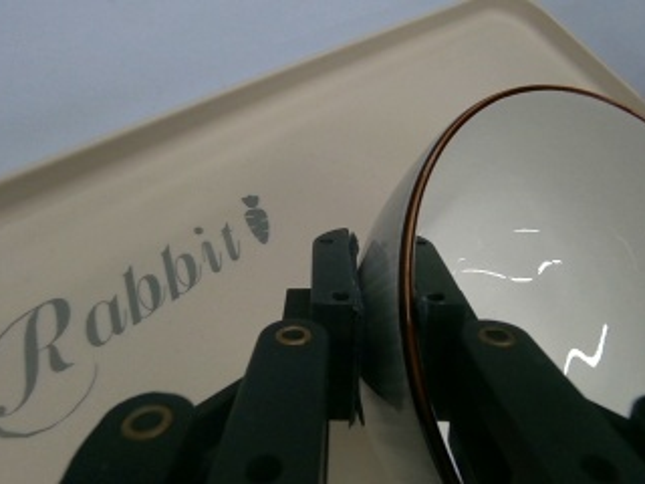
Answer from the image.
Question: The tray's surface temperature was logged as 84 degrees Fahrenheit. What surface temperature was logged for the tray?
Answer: 84 degrees Fahrenheit

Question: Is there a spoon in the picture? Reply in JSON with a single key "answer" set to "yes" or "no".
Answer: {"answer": "no"}

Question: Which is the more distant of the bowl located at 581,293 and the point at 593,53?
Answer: It's the point at 593,53.

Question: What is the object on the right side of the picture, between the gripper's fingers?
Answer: A white bowl with a brown rim

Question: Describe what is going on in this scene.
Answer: A dark gripper has its two fingers on either side of the rim of a shiny white bowl. Behind it is a cream-colored tray with grey lettering and a small carrot design. The tray rests on a pale bluish surface.

